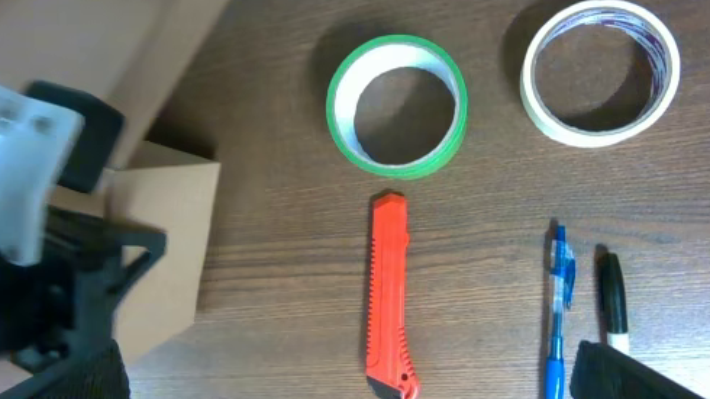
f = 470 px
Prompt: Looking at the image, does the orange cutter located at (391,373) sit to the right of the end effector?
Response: yep

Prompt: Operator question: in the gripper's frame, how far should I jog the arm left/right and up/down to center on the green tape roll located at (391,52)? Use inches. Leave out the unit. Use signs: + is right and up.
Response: [0.9, 1.0]

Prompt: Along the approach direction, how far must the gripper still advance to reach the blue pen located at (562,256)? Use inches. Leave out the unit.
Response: 7.7

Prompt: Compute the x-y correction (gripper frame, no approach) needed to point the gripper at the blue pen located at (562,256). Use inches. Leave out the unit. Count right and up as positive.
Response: [5.4, -3.8]

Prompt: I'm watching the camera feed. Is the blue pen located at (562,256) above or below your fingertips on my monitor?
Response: above

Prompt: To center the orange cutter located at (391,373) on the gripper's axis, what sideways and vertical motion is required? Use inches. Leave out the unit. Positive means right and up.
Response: [1.0, -7.2]

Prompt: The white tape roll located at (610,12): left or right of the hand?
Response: right

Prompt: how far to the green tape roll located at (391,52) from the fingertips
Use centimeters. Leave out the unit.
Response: 25.3

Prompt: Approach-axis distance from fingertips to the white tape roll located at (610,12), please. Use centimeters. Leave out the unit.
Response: 24.7

